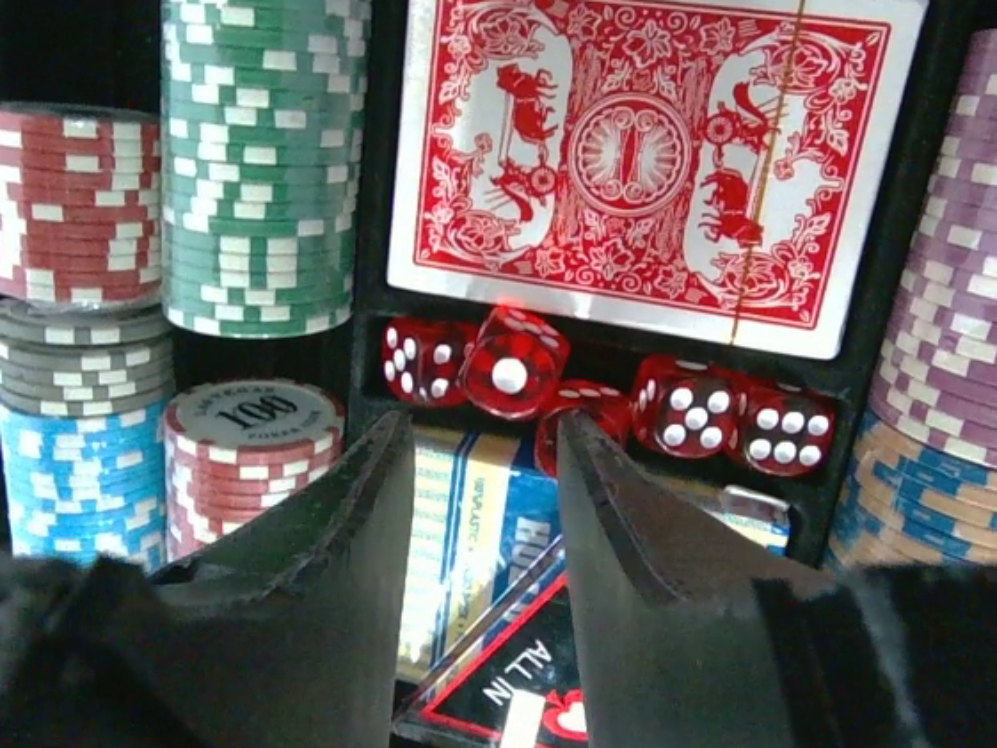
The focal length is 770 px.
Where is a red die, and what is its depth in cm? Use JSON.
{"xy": [514, 366], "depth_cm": 15.2}
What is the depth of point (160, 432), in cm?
17.8
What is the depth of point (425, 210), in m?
0.154
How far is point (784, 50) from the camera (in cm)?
13.2
